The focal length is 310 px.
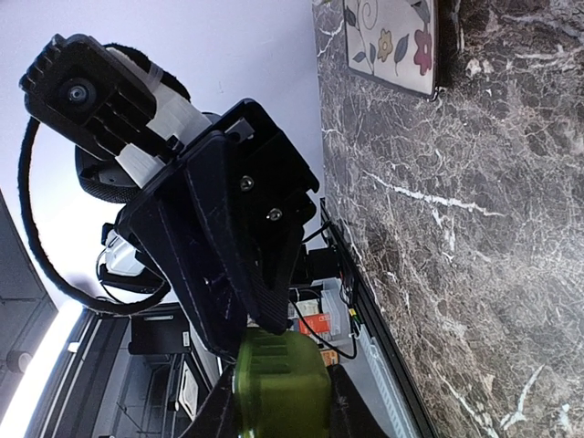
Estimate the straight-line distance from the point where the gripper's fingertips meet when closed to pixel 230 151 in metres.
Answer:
0.087

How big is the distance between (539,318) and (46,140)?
94.5cm

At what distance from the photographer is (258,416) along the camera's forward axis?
0.221 ft

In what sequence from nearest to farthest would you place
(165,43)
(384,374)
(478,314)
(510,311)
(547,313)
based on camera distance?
(547,313) < (510,311) < (478,314) < (384,374) < (165,43)

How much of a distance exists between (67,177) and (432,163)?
2.704ft

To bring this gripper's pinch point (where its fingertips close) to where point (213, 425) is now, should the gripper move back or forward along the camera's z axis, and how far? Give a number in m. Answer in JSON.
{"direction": "back", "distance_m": 0.033}

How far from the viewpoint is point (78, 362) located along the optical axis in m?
0.657

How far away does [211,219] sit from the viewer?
0.110 meters

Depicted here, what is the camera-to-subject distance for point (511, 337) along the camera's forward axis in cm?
15.8

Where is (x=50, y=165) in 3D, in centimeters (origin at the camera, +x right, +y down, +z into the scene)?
(-61.6, -14.3, 66.2)

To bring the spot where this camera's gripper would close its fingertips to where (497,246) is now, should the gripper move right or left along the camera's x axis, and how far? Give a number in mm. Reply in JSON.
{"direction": "right", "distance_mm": 140}

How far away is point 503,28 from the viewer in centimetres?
12.6

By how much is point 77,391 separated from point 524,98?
3720 mm

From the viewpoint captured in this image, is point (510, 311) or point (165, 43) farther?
point (165, 43)

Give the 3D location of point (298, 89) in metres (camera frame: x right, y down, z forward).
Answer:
(0.034, -0.287, 0.652)

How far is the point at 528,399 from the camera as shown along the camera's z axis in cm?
13.2

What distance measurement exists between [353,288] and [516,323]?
38.9 cm

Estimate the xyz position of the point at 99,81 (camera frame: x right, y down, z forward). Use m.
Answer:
(-0.069, -0.052, 0.096)

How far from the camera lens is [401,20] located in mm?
222

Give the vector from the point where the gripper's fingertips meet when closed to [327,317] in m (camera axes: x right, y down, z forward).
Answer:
(0.115, 0.205, 0.700)

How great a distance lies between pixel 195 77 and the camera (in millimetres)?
632

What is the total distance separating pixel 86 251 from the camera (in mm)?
783

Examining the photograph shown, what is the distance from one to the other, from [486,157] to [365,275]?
341 mm

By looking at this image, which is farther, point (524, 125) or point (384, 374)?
point (384, 374)

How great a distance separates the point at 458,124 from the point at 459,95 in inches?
0.86

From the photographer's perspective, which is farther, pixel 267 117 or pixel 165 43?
pixel 165 43

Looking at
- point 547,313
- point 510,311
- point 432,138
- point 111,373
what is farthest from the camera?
point 111,373
